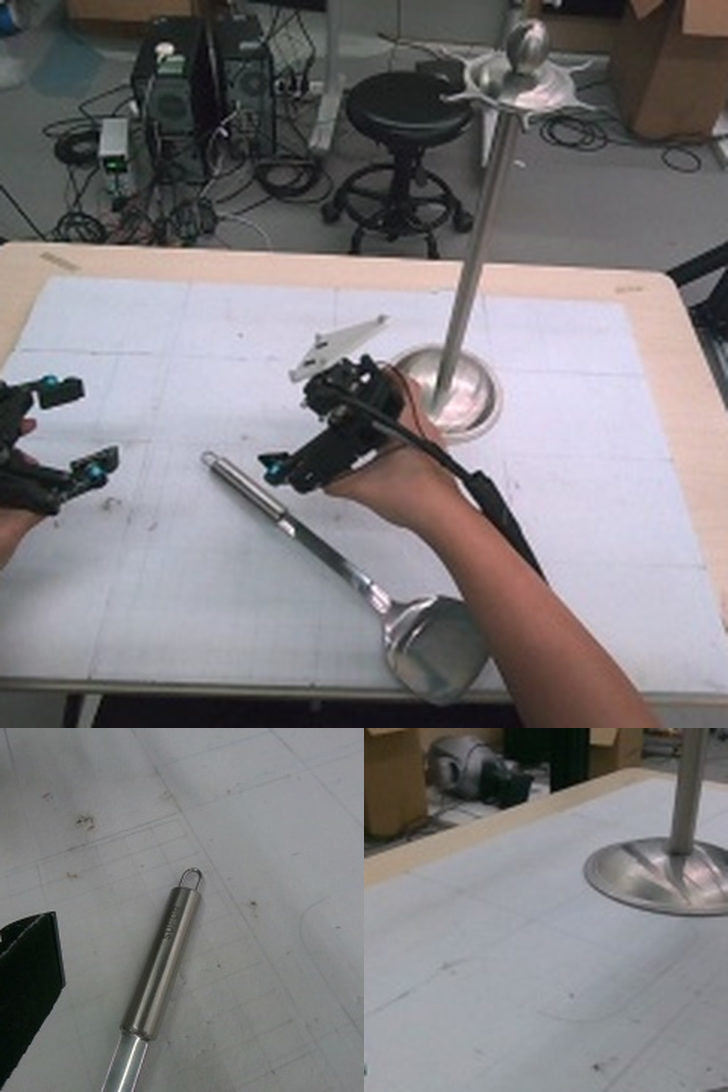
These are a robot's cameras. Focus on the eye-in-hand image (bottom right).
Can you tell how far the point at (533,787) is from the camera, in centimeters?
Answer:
283.3 centimeters
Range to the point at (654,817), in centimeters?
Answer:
61.0 centimeters
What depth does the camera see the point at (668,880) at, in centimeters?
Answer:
44.2 centimeters
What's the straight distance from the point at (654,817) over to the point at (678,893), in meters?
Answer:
0.203 meters
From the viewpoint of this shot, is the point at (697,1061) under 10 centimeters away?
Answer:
no
